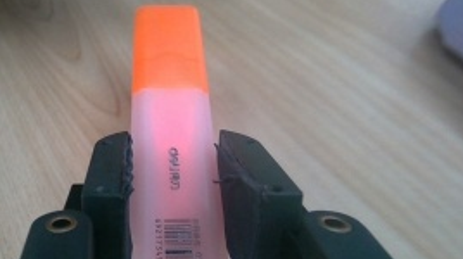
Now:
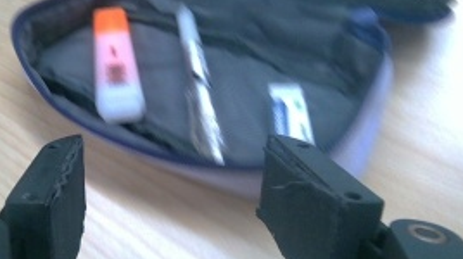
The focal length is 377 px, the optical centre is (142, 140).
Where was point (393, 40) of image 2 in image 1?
out of view
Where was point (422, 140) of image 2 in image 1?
out of view
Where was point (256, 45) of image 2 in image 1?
out of view
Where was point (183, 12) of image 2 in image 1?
out of view
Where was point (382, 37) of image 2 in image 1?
out of view
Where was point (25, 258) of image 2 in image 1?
on the gripper
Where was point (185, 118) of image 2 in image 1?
out of view
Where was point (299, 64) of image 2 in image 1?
out of view
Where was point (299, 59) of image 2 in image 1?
out of view
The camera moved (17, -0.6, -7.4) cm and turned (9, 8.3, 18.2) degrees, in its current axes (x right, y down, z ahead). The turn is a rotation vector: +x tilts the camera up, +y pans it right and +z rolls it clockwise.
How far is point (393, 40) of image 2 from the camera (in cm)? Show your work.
In image 1: out of view, so can't triangulate
Depth by eye ~ 24.8 cm
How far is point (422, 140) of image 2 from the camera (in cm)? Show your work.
In image 1: out of view, so can't triangulate
Depth by eye ~ 19.1 cm
